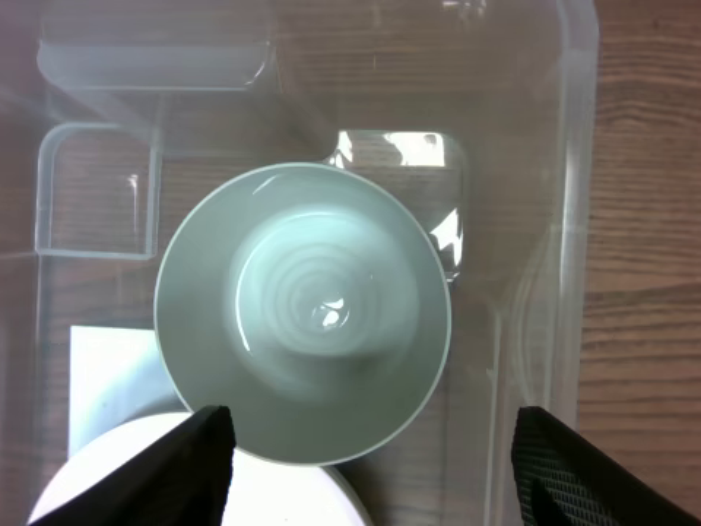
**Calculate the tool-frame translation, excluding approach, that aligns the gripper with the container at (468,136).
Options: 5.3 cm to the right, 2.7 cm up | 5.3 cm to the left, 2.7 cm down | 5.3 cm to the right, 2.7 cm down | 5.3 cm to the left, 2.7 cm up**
5.3 cm to the right, 2.7 cm up

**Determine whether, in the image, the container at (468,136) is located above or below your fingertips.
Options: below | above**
above

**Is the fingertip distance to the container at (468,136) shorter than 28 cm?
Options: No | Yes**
Yes

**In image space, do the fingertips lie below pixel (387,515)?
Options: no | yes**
no

